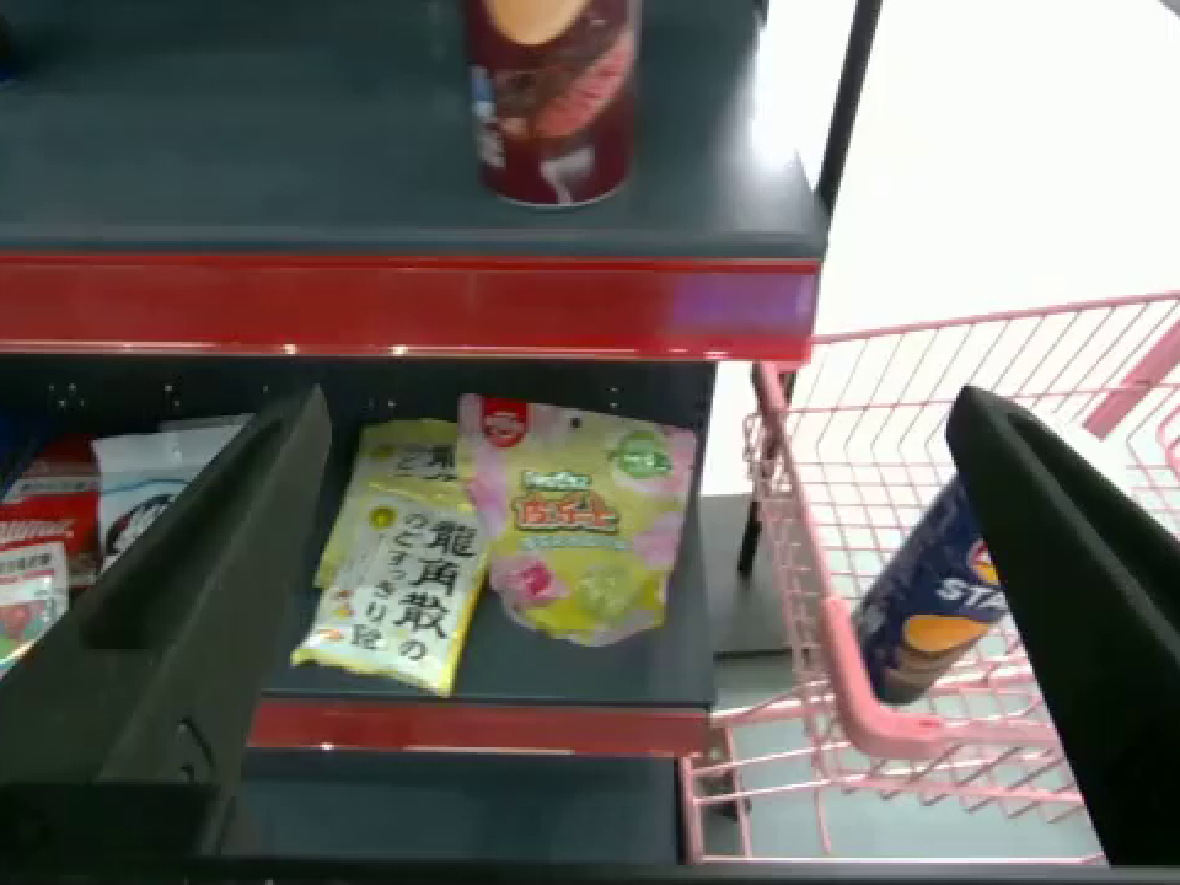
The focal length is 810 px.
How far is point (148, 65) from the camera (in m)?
0.452
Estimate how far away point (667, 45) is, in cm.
44.7
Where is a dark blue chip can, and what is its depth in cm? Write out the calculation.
Pixel: (925, 610)
Opposite edges: (891, 560), (974, 643)
Apparent span = √((974 - 891)² + (643 - 560)²) = 117 px
True span ≈ 6.6 cm
Depth = focal length × true span / apparent span = 810 × 6.6 / 117 = 45.7 cm
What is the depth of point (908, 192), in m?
2.028
